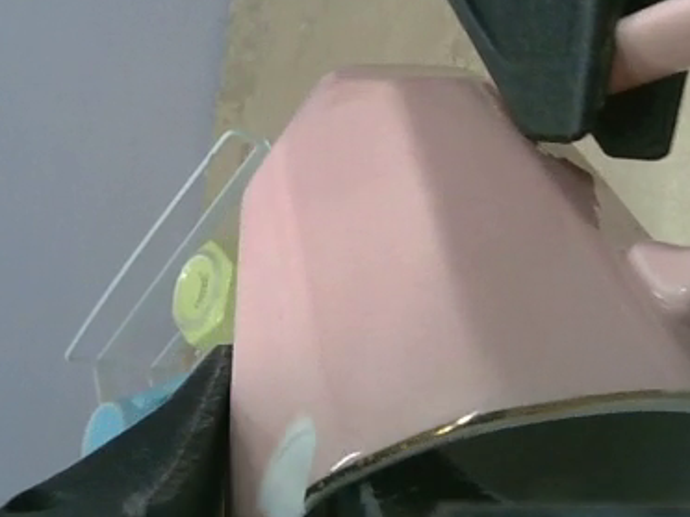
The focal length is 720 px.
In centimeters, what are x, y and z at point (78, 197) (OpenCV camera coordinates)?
(-25.5, -5.9, 68.2)

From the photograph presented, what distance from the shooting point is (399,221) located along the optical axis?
10.8 centimetres

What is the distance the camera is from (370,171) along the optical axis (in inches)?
4.78

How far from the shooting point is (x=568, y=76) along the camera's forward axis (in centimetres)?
11.7

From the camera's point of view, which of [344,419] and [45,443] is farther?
[45,443]

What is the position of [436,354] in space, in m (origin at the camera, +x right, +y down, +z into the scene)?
(0.011, 0.012, 0.088)

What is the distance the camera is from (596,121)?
0.414ft

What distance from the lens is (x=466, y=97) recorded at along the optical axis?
137 mm

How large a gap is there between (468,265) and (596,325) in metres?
0.02

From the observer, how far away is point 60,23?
2.265 feet

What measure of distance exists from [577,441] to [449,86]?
0.07 m

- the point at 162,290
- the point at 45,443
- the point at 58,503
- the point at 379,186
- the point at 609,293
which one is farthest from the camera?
the point at 162,290

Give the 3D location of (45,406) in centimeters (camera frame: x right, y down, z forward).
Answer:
(-26.8, 13.3, 63.7)

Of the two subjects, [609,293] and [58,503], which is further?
[609,293]

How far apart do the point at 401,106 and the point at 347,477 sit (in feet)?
0.24

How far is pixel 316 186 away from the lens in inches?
5.06

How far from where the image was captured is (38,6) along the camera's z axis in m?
0.68

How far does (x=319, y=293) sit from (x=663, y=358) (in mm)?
47

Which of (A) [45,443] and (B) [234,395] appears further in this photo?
(A) [45,443]

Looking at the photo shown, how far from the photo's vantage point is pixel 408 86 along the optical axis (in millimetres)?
140

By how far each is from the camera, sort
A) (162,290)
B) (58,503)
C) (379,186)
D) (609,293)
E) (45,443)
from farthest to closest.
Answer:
(162,290)
(45,443)
(379,186)
(609,293)
(58,503)

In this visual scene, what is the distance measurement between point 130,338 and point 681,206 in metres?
0.51

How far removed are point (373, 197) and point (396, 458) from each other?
0.153 feet
